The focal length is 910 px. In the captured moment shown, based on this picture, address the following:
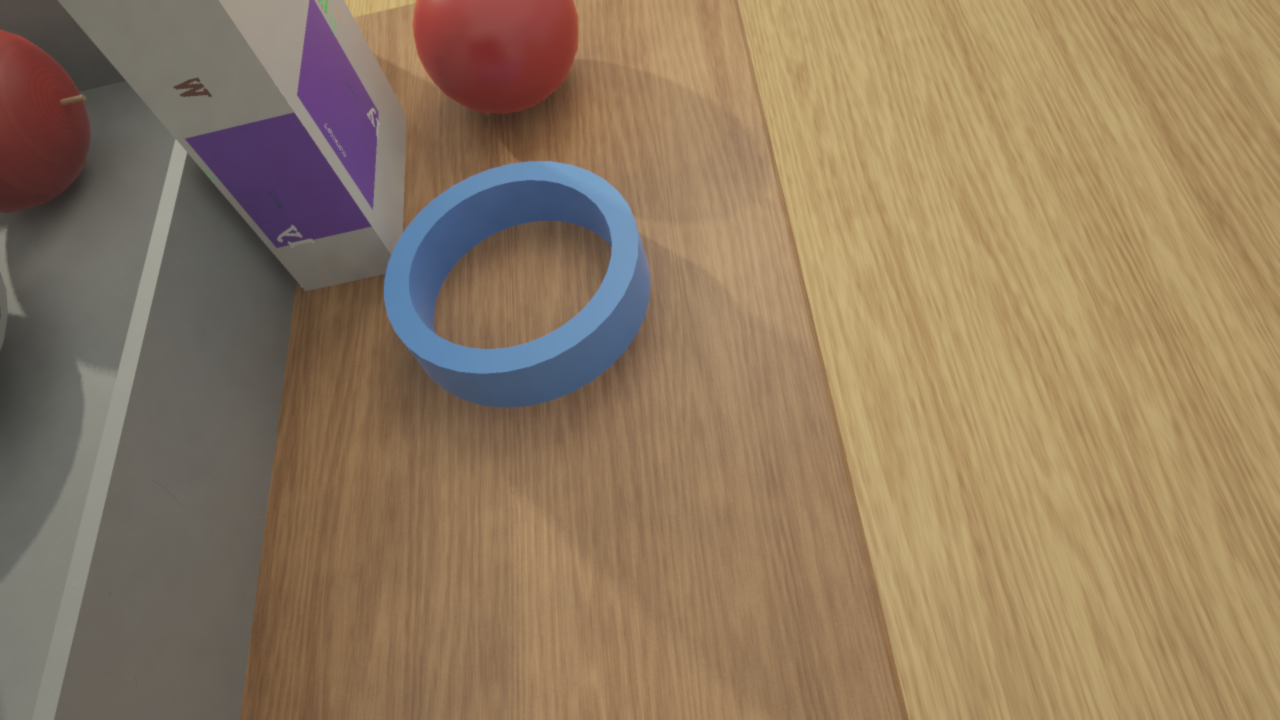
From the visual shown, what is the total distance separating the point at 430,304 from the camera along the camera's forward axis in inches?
13.79

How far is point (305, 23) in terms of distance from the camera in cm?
31.9

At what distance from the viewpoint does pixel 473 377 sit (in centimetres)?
30.8

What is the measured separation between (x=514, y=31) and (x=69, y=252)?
0.746ft

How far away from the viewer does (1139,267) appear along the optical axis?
1.022 m

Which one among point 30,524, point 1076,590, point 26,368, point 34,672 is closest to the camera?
point 34,672

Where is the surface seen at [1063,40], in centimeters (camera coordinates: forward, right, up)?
(122.2, 56.9, 42.9)

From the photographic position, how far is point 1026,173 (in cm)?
111.9

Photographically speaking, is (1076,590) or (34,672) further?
(1076,590)

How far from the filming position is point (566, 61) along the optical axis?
37.9 centimetres

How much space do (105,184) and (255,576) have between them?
232 millimetres

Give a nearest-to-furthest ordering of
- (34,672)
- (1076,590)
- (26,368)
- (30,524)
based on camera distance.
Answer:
(34,672) < (30,524) < (26,368) < (1076,590)

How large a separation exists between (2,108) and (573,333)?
0.267 meters

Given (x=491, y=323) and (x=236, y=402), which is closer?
(x=236, y=402)

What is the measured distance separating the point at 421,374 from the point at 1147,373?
0.870 metres

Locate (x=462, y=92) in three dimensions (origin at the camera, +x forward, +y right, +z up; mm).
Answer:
(373, -73, 110)

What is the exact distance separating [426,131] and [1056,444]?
0.765m

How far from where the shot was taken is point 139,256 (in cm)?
39.7

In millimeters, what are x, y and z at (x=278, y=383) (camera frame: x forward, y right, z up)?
(345, -137, -9)

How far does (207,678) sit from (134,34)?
0.626 feet

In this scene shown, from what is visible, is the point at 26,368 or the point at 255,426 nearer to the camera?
the point at 255,426

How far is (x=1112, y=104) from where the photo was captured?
1.150 metres

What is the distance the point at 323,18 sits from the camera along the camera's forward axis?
0.338 m
